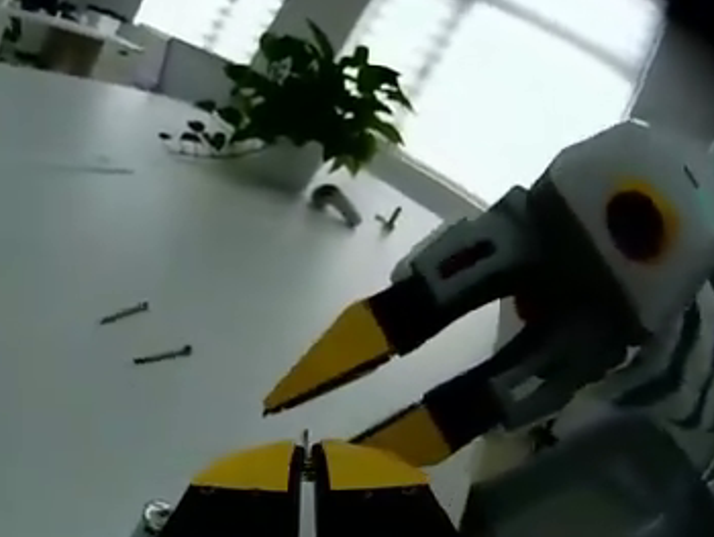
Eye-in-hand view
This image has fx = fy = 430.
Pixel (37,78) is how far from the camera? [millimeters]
702 mm

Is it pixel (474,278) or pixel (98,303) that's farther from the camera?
pixel (98,303)

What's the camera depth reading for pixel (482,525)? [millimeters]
317 mm

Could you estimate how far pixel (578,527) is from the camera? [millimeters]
254 mm

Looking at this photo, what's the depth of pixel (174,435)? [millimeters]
235 mm

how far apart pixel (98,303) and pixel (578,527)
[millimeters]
409 mm

